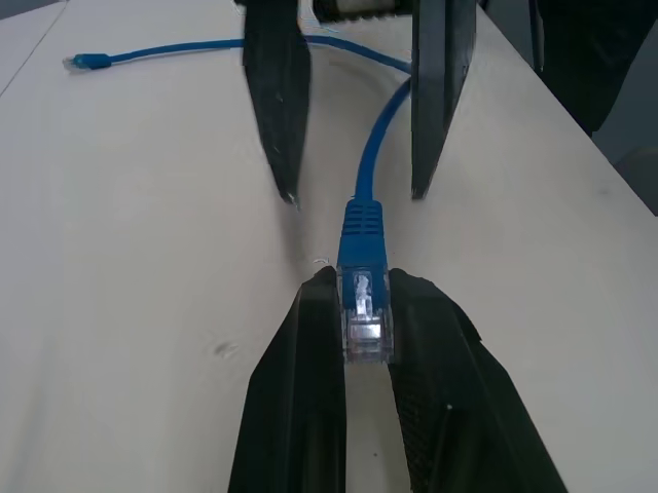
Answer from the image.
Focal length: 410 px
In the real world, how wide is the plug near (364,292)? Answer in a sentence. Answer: The true width of the plug near (364,292) is 0.011 meters.
